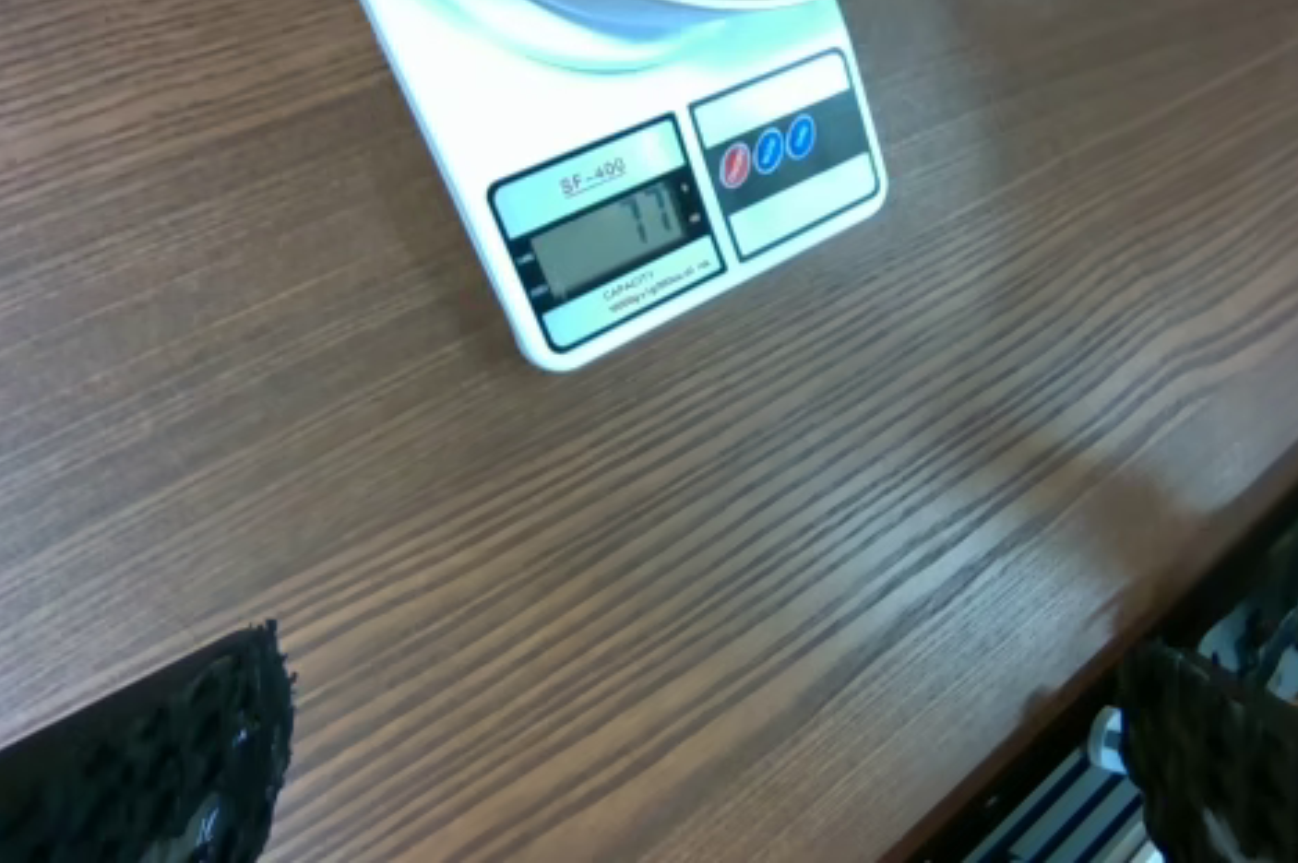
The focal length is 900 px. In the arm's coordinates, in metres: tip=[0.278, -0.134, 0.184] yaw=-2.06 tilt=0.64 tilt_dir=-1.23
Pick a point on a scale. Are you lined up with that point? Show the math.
Scale: at (660, 156)
Going straight down, the gripper lands at: (429, 478)
Error right in the picture ≈ 0.066 m
Error up in the picture ≈ 0.102 m
Picture right, in the arm's axes = (cos(yaw), sin(yaw)) = (cos(-2.06), sin(-2.06)) = (-0.470, -0.883)
Picture up, in the arm's axes = (-sin(yaw), cos(yaw)) = (0.883, -0.470)
Move = error right · picture right + error up · picture up = 0.066 · (-0.470, -0.883) + 0.102 · (0.883, -0.470) = (0.059, -0.106) m
New position = tip + move = (0.278, -0.134) + (0.059, -0.106) = (0.337, -0.240) m
Length of the move = √(0.059² + (-0.106)²) = 0.121 m
Lined up (within 0.02 m)? 0.121 ≥ 0.02, so no
